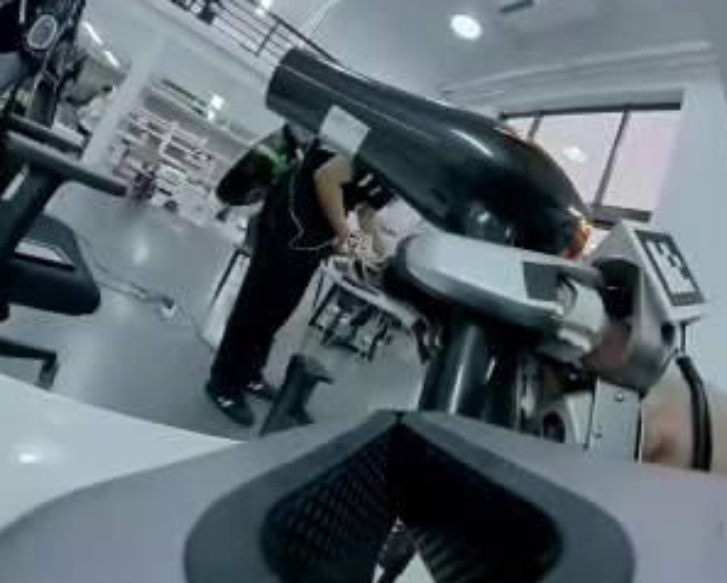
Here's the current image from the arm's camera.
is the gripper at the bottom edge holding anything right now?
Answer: Doesn't look like it
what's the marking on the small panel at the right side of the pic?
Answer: It's a black and white square pattern, like a fiducial tag.
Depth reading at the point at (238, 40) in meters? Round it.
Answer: 4.5 m
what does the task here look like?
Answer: Handling a hair dryer
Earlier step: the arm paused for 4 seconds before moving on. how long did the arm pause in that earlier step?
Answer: It paused for 4 seconds.
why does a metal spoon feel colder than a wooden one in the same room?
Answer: Metal conducts heat away from your hand faster than wood does.
